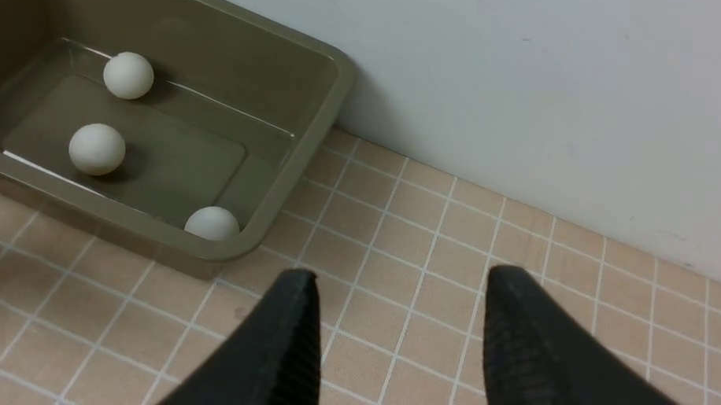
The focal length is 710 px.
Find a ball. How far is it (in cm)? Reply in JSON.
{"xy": [97, 148], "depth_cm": 54.4}
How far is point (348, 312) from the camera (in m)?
0.55
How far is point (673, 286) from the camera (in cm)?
64.0
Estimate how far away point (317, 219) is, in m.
0.59
